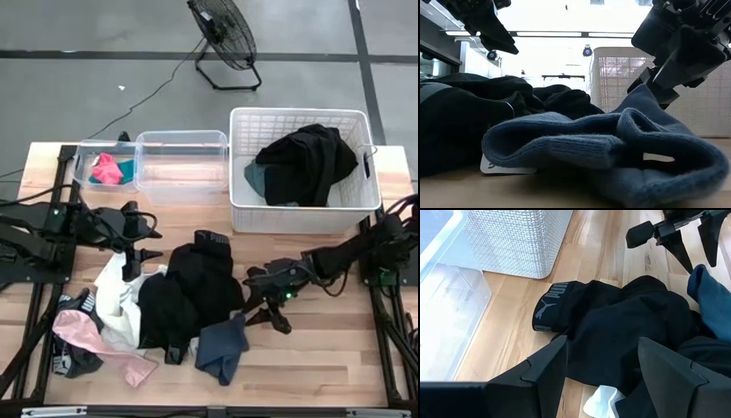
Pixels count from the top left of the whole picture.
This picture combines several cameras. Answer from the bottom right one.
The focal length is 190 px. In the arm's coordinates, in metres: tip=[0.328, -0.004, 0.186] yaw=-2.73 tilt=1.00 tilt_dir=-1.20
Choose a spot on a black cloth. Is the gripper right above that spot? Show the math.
Black cloth: pixel (632, 325)
Spot straight below the gripper: (588, 408)
Error right in the picture ≈ 0.052 m
Error up in the picture ≈ 0.080 m
Picture right, in the arm's axes = (cos(yaw), sin(yaw)) = (cos(-2.73), sin(-2.73)) = (-0.916, -0.400)
Picture up, in the arm's axes = (-sin(yaw), cos(yaw)) = (0.400, -0.916)
Move = error right × picture right + error up × picture up = 0.052 × (-0.916, -0.400) + 0.080 × (0.400, -0.916) = (-0.016, -0.094) m
Goal = tip + move = (0.328, -0.004) + (-0.016, -0.094) = (0.312, -0.098) m
Length of the move = √((-0.016)² + (-0.094)²) = 0.095 m
Lined up (within 0.02 m)? 0.095 ≥ 0.02, so no
